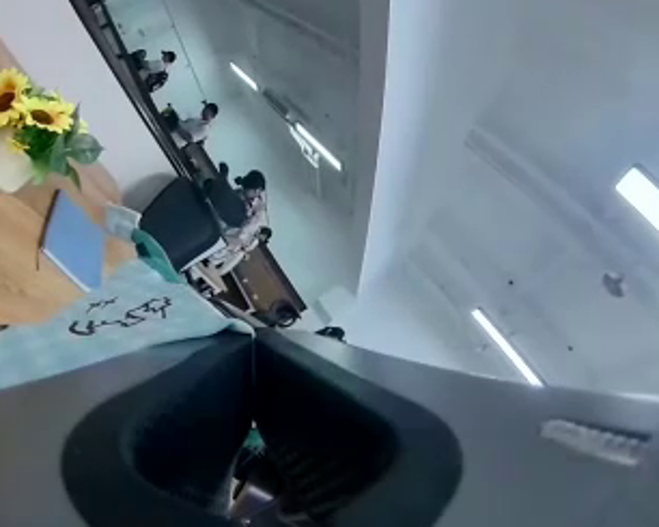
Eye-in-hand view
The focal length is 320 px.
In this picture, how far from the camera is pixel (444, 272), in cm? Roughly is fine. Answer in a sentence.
The camera sees pixel (444, 272) at a depth of 440 centimetres.
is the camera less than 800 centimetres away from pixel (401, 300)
yes
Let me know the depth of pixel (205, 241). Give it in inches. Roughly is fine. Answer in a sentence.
Looking through the camera, pixel (205, 241) is about 57 inches away.
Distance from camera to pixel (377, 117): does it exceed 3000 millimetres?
no
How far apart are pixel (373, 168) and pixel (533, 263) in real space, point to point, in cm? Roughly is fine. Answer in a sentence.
distance from pixel (373, 168) to pixel (533, 263) is roughly 192 centimetres
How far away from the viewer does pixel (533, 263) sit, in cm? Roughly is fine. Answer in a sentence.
The distance from the camera to pixel (533, 263) is 306 centimetres.
